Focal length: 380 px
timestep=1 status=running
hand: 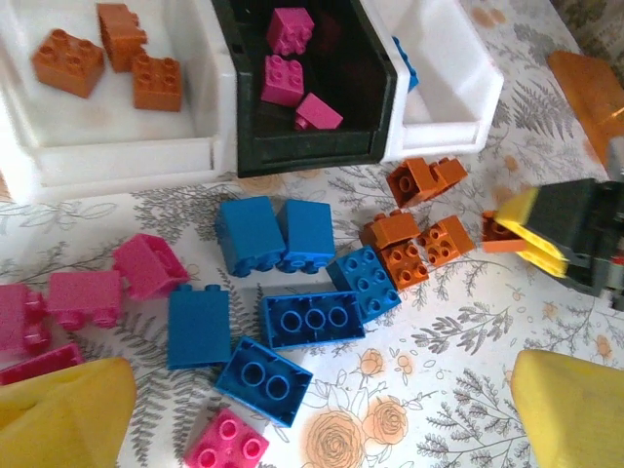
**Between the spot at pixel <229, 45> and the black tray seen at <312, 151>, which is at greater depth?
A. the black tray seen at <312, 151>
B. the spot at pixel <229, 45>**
A

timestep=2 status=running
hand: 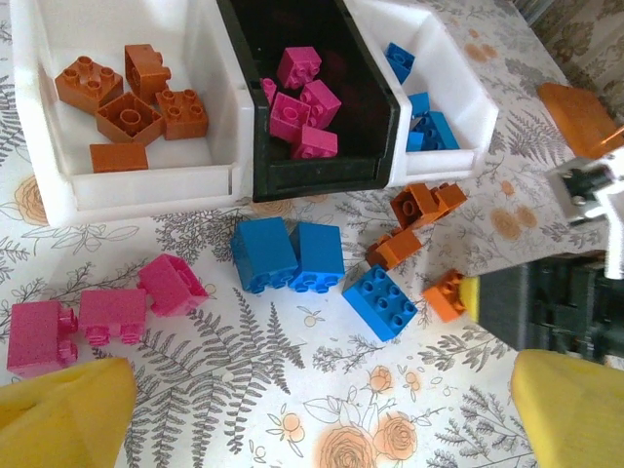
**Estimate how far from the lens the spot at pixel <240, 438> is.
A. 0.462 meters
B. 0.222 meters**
B

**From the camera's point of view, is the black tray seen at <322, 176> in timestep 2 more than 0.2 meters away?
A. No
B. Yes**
B

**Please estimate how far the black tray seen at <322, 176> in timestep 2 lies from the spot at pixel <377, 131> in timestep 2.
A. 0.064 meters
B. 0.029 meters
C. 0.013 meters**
A

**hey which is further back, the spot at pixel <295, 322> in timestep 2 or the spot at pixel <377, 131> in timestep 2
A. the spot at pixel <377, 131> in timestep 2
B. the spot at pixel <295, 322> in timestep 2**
A

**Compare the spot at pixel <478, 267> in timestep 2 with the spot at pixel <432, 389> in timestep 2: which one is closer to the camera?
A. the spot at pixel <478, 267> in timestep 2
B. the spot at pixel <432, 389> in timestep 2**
B

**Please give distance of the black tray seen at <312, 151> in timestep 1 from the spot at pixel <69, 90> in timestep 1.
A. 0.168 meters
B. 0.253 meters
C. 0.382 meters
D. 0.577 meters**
A

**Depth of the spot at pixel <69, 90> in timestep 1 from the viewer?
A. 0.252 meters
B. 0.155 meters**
A

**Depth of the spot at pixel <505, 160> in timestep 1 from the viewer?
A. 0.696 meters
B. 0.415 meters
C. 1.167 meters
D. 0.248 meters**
B

